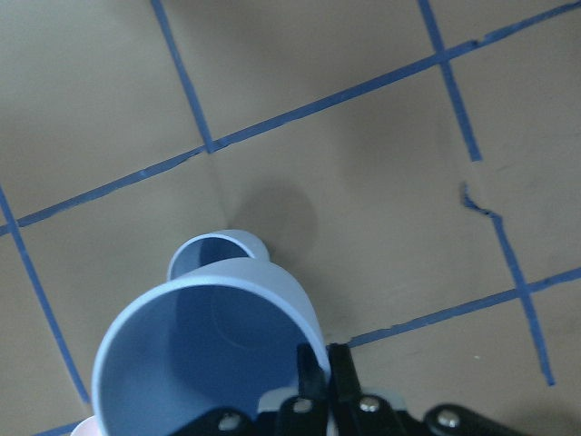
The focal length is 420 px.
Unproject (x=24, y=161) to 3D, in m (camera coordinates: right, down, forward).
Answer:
(-0.294, -0.058, 0.451)

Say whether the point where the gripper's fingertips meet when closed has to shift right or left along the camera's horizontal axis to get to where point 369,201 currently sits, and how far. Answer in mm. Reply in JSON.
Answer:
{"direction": "right", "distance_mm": 61}

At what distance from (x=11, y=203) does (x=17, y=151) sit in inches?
2.30

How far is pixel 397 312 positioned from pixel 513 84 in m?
0.243

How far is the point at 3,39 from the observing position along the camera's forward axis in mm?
439

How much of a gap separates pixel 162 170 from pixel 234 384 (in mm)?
278

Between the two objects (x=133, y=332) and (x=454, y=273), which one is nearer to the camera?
(x=133, y=332)

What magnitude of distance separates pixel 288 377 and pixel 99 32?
15.56 inches

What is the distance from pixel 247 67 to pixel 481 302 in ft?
1.070

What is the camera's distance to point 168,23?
418 millimetres

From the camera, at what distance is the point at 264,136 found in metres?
0.419

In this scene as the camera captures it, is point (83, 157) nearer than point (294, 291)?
No

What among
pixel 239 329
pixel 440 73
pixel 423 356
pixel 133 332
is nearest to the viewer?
pixel 133 332

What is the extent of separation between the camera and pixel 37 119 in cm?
44.4

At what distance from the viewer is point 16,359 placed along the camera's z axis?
479 mm

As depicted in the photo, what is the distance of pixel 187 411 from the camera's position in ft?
0.607

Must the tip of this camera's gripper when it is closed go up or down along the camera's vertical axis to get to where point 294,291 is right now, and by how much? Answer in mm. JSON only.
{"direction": "up", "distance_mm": 27}

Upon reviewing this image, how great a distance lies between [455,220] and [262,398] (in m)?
0.327

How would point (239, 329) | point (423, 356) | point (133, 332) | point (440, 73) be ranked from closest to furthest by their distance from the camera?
point (133, 332) → point (239, 329) → point (440, 73) → point (423, 356)

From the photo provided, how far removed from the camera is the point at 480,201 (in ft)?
1.320

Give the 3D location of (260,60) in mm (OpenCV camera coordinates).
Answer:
(-34, -152, 412)

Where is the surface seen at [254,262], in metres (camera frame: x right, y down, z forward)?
(-0.020, 0.023, 0.202)

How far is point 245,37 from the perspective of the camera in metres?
0.411

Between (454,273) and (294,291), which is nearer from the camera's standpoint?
(294,291)

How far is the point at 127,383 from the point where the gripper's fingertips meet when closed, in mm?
77

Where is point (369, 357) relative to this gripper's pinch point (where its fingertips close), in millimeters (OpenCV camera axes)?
(65, 86, 271)

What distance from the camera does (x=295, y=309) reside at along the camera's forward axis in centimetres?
15.0
